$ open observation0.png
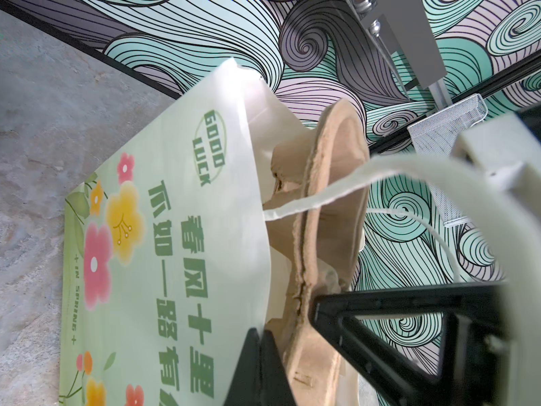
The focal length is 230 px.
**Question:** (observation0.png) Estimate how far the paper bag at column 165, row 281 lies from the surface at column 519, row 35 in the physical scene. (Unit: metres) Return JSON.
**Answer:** {"result_m": 0.809}

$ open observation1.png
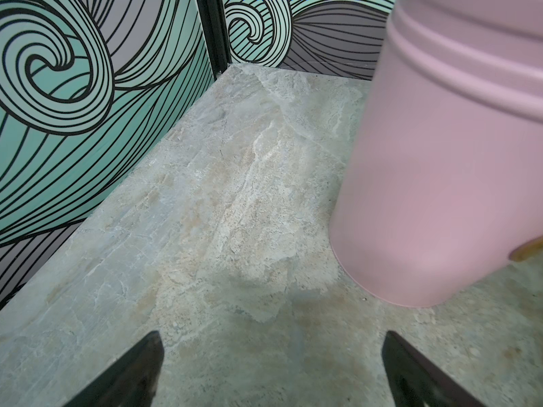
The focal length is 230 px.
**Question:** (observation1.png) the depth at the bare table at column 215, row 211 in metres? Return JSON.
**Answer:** {"result_m": 0.217}

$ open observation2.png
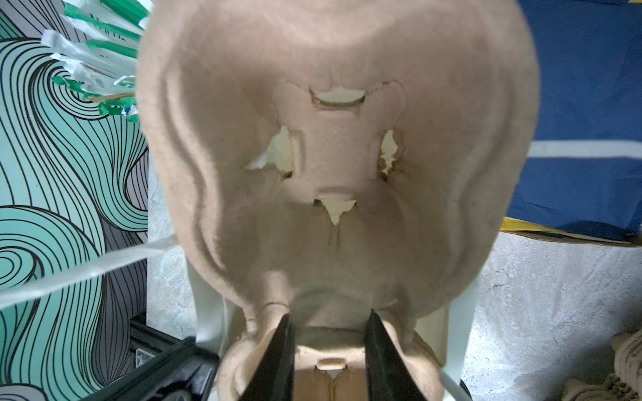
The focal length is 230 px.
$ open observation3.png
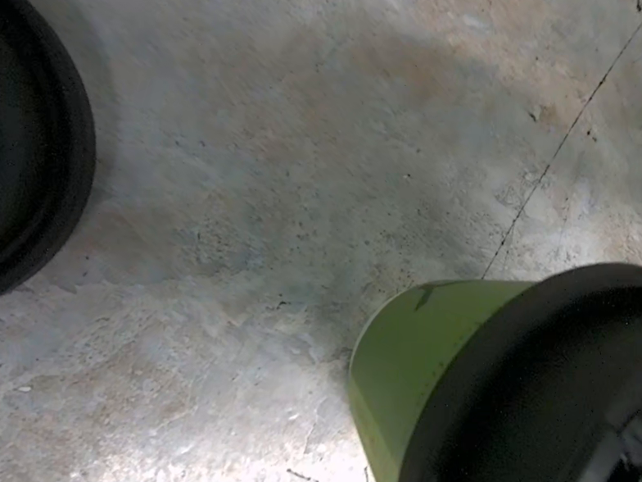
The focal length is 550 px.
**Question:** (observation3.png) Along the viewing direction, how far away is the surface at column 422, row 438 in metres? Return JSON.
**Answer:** {"result_m": 0.087}

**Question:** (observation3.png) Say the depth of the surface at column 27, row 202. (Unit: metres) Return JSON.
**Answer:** {"result_m": 0.156}

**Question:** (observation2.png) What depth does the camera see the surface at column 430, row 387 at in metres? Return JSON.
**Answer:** {"result_m": 0.087}

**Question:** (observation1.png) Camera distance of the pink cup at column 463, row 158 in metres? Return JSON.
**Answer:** {"result_m": 0.076}

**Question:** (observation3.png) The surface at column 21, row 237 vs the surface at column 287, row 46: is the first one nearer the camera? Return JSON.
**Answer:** {"result": true}

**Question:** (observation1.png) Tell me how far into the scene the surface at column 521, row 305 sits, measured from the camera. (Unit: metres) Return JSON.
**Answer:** {"result_m": 0.156}

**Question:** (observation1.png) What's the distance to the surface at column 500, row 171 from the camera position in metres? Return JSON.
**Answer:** {"result_m": 0.071}

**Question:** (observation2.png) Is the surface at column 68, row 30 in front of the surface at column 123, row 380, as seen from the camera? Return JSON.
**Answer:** {"result": false}

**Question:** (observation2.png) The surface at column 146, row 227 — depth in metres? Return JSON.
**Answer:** {"result_m": 0.551}

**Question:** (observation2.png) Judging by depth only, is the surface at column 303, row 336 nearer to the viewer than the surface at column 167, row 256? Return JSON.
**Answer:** {"result": true}

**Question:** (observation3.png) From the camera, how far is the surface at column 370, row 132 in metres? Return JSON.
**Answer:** {"result_m": 0.192}

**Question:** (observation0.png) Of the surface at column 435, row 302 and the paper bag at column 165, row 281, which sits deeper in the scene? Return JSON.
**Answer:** {"result": "paper bag at column 165, row 281"}

